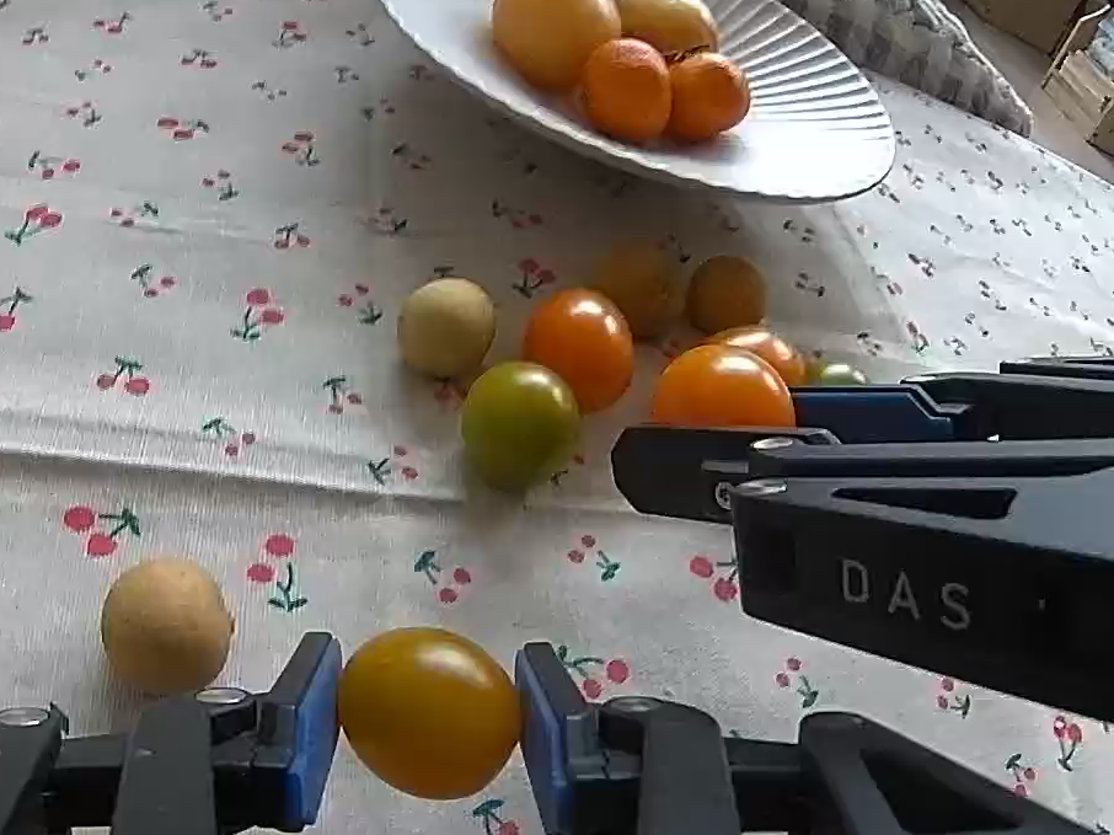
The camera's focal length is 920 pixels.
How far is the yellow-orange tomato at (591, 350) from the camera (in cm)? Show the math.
Actual size ≈ 3.1 cm
Edges: (541, 304), (629, 385)
Size in the image = √((629 - 541)² + (385 - 304)²) = 120 px
Depth = focal length × actual size / size in the image = 920 × 3.1 / 120 = 23.8 cm
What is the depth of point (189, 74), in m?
0.31
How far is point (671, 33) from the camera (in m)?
0.33
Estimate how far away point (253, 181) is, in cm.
27.8
